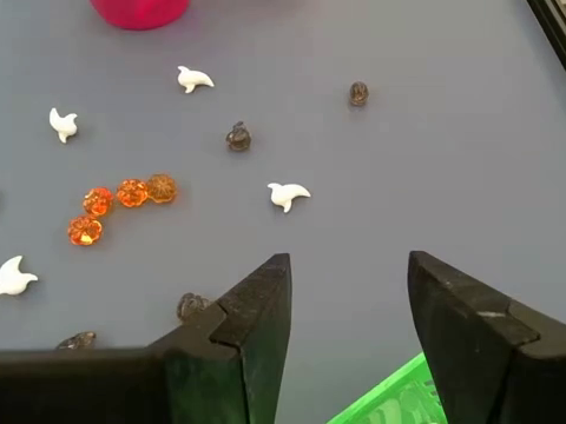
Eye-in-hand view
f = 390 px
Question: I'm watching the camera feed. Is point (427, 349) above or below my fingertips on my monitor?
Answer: below

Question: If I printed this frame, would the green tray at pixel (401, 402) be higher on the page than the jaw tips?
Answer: nope

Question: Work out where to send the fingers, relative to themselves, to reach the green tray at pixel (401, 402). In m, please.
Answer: right by 0.046 meters, then down by 0.139 meters, then forward by 0.087 meters

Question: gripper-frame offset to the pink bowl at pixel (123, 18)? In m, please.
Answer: left by 0.201 meters, then up by 0.105 meters, then forward by 0.333 meters

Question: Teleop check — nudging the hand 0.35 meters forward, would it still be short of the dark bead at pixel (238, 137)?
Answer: nope

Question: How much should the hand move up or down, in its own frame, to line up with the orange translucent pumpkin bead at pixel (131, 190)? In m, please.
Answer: down by 0.034 meters

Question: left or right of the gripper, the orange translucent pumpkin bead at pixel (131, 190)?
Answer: left

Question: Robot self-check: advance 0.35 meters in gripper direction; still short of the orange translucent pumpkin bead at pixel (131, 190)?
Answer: nope

